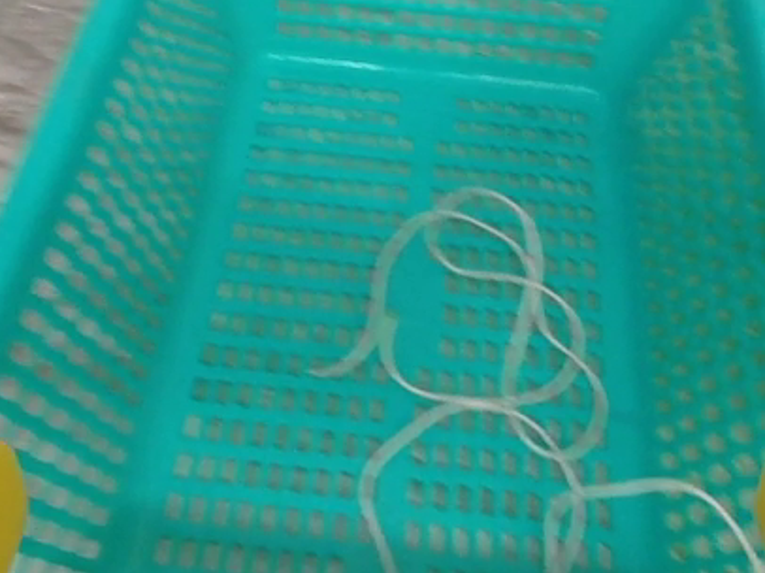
| left or right from the gripper to the teal basket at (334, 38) | Left. |
| the teal basket offset from the gripper tips along pointing direction | 0.320m. |
